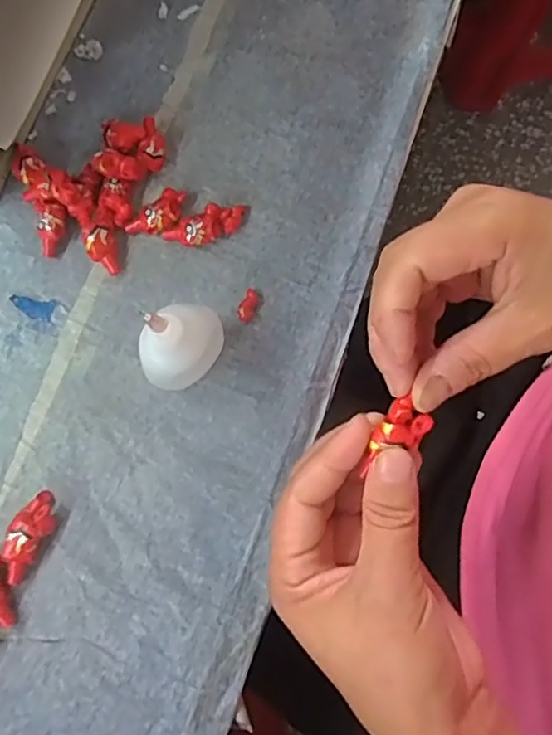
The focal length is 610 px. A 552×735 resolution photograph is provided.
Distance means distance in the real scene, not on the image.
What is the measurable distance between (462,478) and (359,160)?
0.22m

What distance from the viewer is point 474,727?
0.852ft

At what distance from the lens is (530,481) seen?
14.47 inches

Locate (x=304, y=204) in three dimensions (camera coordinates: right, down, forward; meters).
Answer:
(0.016, -0.094, 0.342)

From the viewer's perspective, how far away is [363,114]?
1.150 ft

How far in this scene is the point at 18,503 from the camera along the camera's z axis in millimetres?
316

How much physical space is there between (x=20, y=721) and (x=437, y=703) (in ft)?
0.64

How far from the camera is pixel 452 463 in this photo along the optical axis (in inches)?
16.87

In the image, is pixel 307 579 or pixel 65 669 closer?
pixel 307 579

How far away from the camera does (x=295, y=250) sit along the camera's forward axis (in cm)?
33.7

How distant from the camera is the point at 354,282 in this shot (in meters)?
0.34

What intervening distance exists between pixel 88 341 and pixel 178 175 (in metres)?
0.11

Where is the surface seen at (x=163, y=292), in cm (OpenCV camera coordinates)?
(-6.3, -4.2, 33.4)

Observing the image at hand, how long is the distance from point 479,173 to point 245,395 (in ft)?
3.10

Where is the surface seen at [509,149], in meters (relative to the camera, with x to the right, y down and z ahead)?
(0.426, -0.401, 1.100)

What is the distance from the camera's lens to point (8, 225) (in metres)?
0.34

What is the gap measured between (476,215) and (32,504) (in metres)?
0.25

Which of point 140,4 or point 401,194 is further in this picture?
point 401,194

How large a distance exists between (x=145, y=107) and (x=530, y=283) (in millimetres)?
245

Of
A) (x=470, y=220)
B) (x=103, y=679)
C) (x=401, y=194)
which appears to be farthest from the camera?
(x=401, y=194)

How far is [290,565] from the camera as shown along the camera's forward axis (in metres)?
0.27

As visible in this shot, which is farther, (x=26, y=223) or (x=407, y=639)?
(x=26, y=223)

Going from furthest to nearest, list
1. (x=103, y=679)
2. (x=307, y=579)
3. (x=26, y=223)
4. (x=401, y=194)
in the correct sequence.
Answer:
(x=401, y=194), (x=26, y=223), (x=103, y=679), (x=307, y=579)
